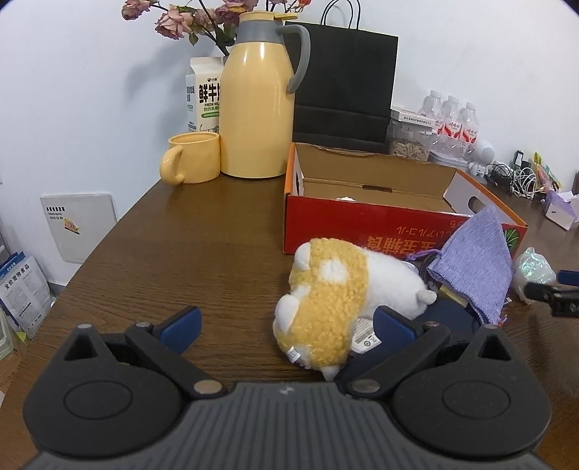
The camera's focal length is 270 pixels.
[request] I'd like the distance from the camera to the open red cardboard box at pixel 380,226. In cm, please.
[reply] About 26.6 cm from the camera.
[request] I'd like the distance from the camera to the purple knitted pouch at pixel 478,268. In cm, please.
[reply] About 22.5 cm from the camera.
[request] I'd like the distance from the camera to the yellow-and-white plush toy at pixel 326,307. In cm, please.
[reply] About 16.8 cm from the camera.
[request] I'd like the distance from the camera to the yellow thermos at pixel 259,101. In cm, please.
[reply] About 40.5 cm from the camera.
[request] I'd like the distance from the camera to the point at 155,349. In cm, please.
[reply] About 7.5 cm from the camera.
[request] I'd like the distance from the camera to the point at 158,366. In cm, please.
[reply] About 6.6 cm from the camera.
